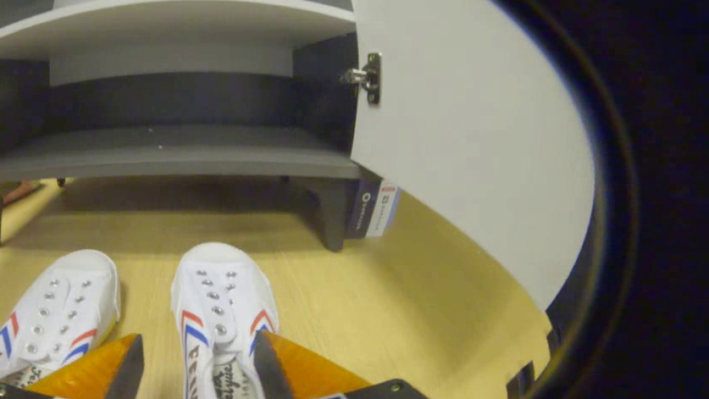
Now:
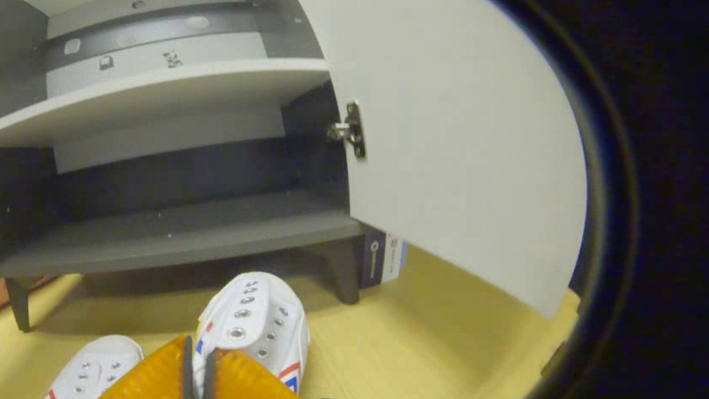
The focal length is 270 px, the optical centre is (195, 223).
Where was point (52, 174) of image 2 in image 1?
[44, 86]
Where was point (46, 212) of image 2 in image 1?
[32, 124]
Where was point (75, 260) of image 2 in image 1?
[56, 165]
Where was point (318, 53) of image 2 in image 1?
[348, 6]
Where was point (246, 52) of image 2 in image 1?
out of view
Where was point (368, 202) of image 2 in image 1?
[372, 150]
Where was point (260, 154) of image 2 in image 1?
[264, 89]
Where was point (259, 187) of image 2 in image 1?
[257, 121]
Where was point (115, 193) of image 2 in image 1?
[107, 109]
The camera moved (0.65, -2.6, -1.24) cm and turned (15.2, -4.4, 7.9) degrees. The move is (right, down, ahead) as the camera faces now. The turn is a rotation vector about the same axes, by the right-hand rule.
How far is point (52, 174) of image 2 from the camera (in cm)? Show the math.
Match in image 1: (44, 86)
Lens distortion: too large to triangulate
Depth ≈ 50.0 cm
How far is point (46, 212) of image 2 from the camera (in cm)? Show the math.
Match in image 1: (32, 124)
Lens distortion: too large to triangulate
Depth ≈ 46.2 cm
